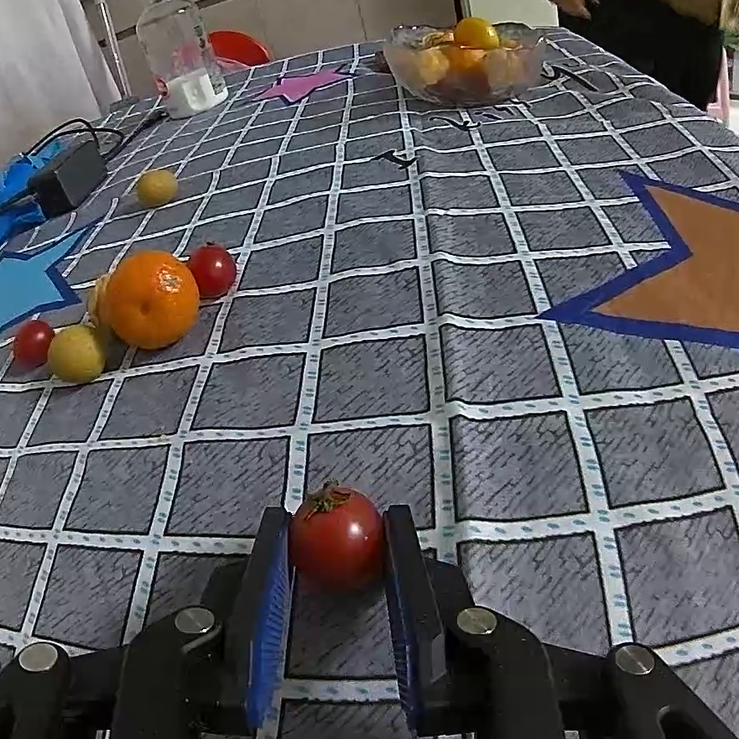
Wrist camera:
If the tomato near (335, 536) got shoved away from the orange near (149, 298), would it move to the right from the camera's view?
yes
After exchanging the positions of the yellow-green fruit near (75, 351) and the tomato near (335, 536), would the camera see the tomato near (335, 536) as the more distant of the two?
yes
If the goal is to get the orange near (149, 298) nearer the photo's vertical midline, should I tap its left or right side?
left
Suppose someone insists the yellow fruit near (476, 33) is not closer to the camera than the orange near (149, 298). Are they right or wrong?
right
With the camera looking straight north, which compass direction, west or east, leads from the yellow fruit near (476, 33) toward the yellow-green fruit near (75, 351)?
west
